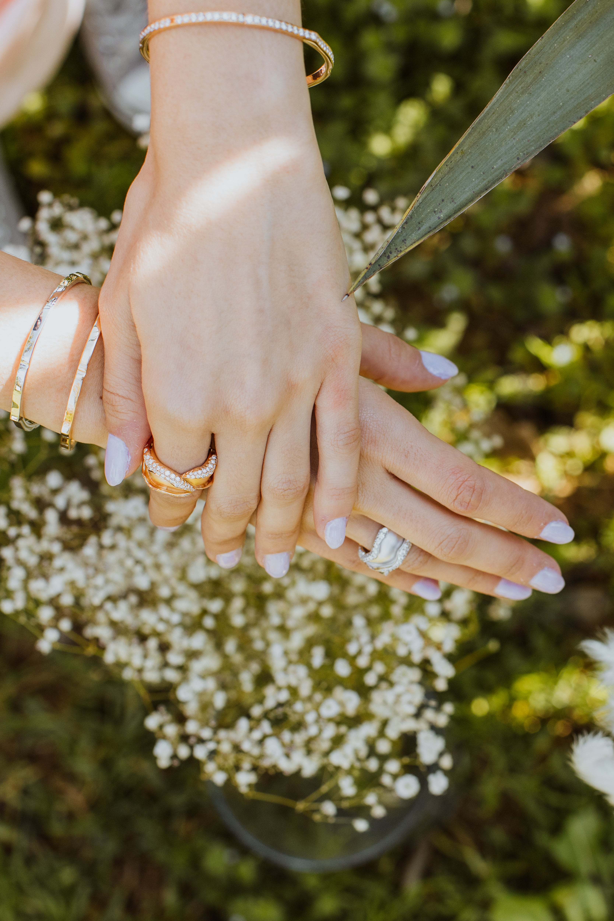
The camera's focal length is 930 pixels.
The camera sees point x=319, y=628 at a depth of 36.5 cm.
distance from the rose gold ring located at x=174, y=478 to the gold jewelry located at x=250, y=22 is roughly 15.1 cm
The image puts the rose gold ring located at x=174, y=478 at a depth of 32.0 cm.
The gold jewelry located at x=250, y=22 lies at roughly 29.9 cm from the camera.
